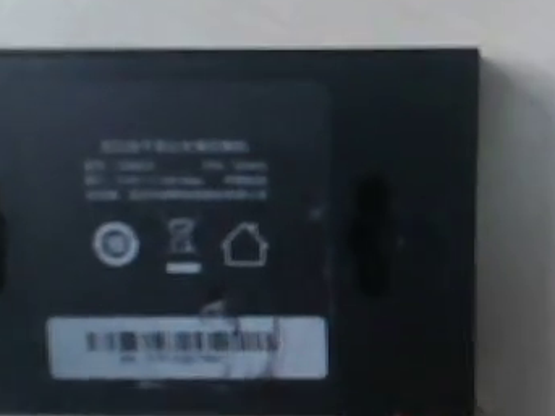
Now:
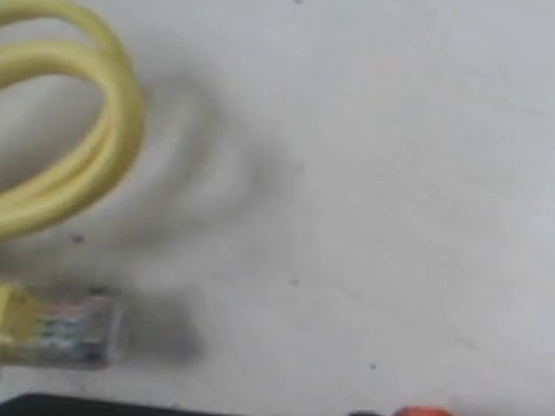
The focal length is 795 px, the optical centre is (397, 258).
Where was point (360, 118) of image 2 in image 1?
out of view
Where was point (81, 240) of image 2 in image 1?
out of view
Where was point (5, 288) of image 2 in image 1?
out of view
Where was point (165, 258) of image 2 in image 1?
out of view
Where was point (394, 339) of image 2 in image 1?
out of view
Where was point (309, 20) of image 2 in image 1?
out of view
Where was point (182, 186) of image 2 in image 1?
out of view
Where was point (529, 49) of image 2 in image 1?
out of view
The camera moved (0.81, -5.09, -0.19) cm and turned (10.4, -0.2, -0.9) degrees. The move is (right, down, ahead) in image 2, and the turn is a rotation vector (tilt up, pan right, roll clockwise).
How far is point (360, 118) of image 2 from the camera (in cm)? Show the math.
Same point in image 1: out of view, so can't triangulate
Estimated depth ≈ 12.9 cm
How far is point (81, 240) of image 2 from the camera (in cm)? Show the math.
Same point in image 1: out of view, so can't triangulate
Estimated depth ≈ 13.3 cm
